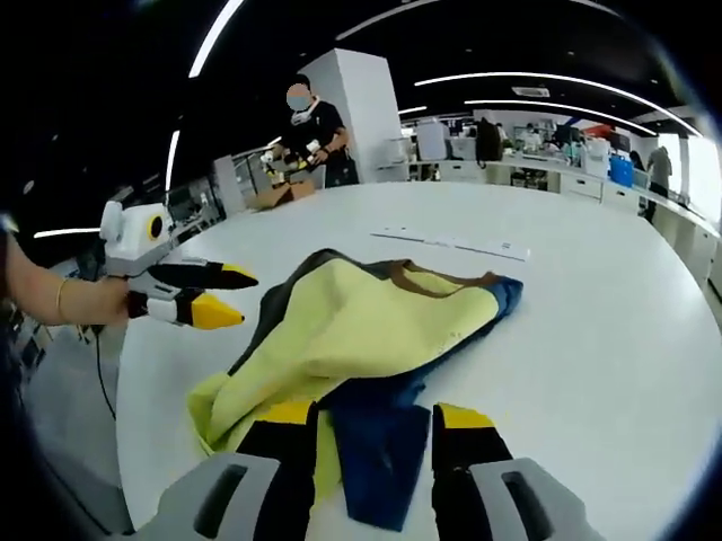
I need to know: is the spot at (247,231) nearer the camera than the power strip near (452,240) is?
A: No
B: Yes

A: No

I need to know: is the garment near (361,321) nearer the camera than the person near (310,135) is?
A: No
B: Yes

B: Yes

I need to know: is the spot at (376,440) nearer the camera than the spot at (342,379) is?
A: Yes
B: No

A: Yes

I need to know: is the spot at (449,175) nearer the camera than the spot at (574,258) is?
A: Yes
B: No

B: No

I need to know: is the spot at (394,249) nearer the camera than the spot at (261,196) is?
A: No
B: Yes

B: Yes

